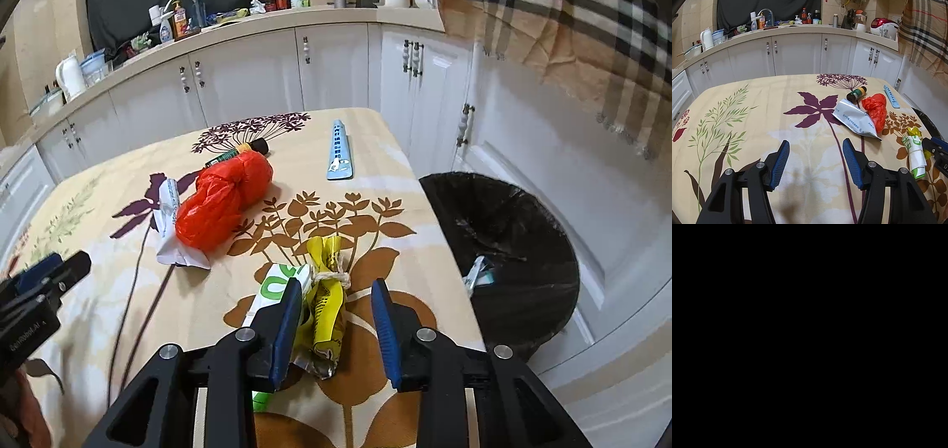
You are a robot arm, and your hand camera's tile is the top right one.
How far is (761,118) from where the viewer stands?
21.6cm

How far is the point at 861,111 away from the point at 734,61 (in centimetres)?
112.7

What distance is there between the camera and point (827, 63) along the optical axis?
3.450 feet

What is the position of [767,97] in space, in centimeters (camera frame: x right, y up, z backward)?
(-10.6, 3.7, -27.2)

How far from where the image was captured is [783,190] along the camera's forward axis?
0.12 metres

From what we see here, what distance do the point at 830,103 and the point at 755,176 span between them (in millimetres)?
216

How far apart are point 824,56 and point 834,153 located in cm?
102.5

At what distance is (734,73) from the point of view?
0.91 m

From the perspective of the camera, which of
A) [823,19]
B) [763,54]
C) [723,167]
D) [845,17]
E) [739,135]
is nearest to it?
[723,167]

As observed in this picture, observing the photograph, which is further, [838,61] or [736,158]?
[838,61]

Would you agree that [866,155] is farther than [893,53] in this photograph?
No

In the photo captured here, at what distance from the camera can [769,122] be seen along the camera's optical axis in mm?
207

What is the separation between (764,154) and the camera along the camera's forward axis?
6.21 inches

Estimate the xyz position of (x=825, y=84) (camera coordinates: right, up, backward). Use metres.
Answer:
(0.044, 0.076, -0.312)

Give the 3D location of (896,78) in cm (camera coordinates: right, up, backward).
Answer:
(55.3, 21.8, -57.0)

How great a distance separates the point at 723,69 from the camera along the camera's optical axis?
83.5 cm

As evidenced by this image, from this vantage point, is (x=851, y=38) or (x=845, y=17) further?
(x=845, y=17)

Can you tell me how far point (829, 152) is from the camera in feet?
0.53

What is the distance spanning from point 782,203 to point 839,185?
77 millimetres

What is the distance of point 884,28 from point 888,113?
92.5 cm

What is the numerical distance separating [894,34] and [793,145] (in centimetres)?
113.6

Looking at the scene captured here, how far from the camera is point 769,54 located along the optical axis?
0.88m

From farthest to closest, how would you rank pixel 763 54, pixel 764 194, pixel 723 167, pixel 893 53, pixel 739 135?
pixel 763 54, pixel 893 53, pixel 739 135, pixel 723 167, pixel 764 194
